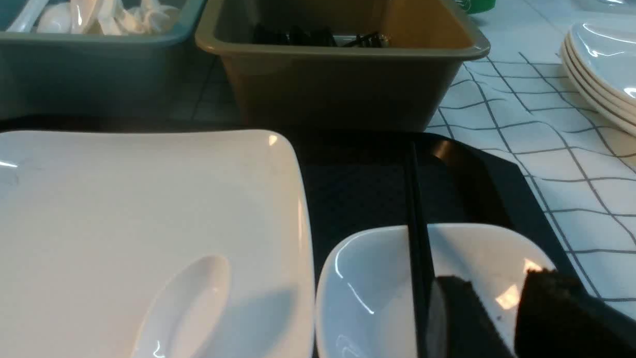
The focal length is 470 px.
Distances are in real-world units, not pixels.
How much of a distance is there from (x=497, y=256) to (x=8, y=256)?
0.991 ft

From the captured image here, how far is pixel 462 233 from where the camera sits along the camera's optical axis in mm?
280

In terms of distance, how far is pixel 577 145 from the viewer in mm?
426

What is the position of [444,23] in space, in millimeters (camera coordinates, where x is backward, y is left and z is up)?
(-427, -114, 141)

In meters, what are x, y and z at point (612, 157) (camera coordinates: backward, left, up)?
(-0.409, -0.258, 0.019)

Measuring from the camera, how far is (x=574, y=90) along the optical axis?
0.505m

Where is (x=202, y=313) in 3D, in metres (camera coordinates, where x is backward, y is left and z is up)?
(-0.270, 0.066, -0.077)

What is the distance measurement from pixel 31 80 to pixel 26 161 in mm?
70

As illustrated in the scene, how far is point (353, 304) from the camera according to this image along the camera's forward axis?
0.899 ft

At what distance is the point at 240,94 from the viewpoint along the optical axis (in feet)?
1.280

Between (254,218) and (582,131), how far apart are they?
1.060 feet

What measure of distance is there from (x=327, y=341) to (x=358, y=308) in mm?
39

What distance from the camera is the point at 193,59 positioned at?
521 millimetres

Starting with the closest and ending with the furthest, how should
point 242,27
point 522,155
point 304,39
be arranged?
point 522,155 → point 242,27 → point 304,39

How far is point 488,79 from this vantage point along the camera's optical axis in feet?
1.720

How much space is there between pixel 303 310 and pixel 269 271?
0.040 meters

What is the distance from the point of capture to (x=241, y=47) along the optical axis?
352mm

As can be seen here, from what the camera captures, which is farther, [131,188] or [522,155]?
[522,155]

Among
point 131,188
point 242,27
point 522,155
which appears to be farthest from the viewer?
point 242,27

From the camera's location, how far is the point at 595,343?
82 mm

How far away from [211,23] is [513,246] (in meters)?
0.287

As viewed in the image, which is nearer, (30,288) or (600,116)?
(30,288)

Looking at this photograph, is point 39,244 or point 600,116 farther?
point 600,116
